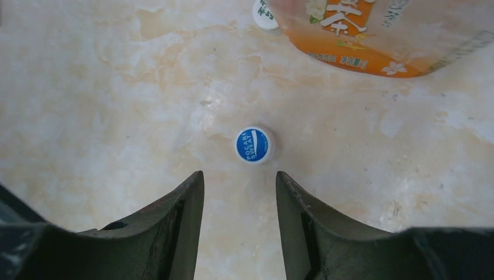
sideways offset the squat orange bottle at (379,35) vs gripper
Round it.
7 cm to the right
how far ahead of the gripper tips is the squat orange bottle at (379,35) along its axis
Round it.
4 cm
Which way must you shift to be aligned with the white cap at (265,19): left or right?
right
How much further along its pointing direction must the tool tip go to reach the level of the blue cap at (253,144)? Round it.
4 cm
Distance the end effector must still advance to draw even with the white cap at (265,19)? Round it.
11 cm
